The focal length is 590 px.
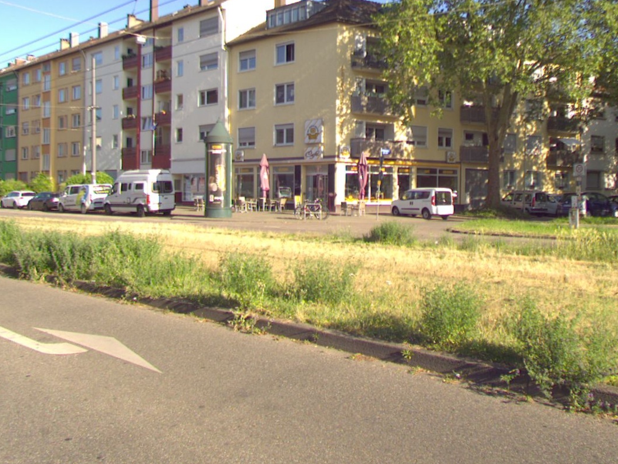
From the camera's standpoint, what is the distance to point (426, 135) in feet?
137

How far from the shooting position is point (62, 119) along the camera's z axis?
6267cm

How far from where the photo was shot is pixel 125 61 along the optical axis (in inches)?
2127

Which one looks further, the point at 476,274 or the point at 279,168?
the point at 279,168

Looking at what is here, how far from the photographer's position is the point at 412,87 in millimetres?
35019

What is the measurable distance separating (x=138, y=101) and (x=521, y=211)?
34391 mm

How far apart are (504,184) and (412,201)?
14469 millimetres

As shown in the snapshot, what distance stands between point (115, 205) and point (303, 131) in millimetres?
13184

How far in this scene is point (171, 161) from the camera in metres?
49.3

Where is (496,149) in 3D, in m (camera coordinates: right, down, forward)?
(12.29, -5.23, 37.59)

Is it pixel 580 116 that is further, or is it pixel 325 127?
pixel 580 116

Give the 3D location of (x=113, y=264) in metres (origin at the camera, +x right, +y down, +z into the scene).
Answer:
(-2.52, 0.40, 7.71)

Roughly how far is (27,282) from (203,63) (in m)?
39.8

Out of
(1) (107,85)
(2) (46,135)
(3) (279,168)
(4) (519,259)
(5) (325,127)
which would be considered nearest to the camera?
(4) (519,259)

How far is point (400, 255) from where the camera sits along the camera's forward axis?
12342mm

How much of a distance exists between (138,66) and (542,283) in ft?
166

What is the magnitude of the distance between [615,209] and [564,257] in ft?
79.5

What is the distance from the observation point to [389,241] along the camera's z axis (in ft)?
47.6

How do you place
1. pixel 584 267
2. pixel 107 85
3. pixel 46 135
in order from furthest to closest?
pixel 46 135 > pixel 107 85 > pixel 584 267

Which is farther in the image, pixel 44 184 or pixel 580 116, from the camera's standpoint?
pixel 44 184

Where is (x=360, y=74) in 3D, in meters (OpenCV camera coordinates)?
(3.48, -10.27, 38.66)

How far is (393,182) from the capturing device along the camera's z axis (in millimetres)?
40495

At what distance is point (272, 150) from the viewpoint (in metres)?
42.0
